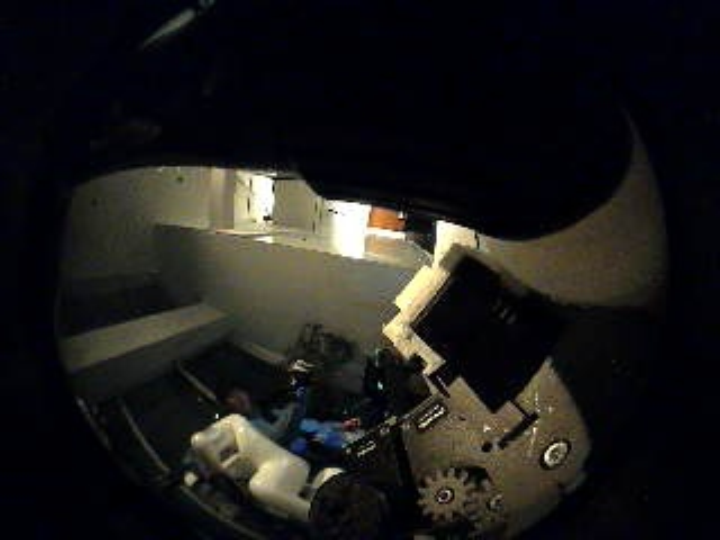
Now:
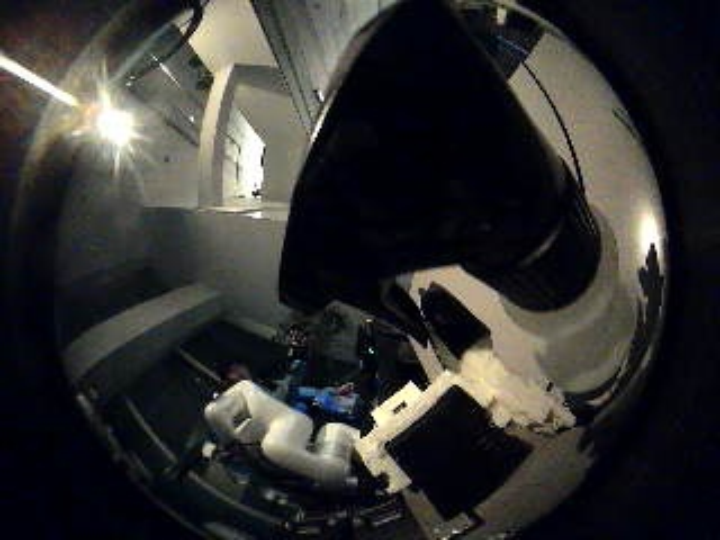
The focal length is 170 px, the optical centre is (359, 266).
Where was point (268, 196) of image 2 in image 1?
[279, 222]
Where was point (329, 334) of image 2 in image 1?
[336, 363]
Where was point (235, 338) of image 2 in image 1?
[238, 362]
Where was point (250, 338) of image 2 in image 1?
[255, 363]
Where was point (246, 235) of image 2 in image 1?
[255, 259]
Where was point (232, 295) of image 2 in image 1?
[239, 318]
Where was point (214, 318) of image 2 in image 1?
[219, 339]
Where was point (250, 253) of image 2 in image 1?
[259, 277]
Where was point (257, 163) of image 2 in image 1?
[268, 189]
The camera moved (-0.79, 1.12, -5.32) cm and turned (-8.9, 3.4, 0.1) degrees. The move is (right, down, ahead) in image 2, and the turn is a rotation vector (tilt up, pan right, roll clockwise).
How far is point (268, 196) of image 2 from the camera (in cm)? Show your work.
Match in image 1: (279, 222)
Lens distortion: too large to triangulate
Depth ~ 307.2 cm
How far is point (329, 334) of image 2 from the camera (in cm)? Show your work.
Match in image 1: (336, 363)
Lens distortion: too large to triangulate
Depth ~ 237.4 cm
